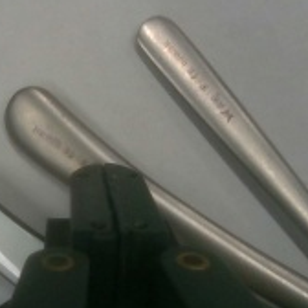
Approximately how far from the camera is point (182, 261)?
0.071 meters

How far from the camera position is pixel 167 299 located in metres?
0.068

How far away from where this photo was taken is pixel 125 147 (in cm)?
11.9

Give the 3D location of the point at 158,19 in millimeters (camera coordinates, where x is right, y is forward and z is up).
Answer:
(1, 124, 40)

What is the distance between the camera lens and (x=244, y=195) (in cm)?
12.2

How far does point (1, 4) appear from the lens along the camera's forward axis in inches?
4.71

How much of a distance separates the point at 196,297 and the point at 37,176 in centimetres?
6.7

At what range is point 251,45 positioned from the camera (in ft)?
0.422

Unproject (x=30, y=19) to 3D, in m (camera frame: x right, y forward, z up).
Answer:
(-0.038, 0.120, 0.042)

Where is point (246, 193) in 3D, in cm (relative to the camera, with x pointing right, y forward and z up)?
(2.5, 12.2, -1.1)

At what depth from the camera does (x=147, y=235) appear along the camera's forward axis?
74mm

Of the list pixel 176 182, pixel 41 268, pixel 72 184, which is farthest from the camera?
pixel 176 182

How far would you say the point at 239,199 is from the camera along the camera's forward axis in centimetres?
12.1

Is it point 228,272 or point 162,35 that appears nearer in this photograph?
point 228,272

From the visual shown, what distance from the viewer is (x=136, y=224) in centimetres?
7.5

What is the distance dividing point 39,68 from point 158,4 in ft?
0.136

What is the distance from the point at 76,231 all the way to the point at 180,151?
0.056m

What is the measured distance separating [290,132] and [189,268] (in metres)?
0.070

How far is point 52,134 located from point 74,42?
0.102ft

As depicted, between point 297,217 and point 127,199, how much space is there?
0.194ft

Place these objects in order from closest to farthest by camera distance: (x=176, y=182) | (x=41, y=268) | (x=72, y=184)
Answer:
(x=41, y=268)
(x=72, y=184)
(x=176, y=182)

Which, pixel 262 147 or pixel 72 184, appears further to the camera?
pixel 262 147
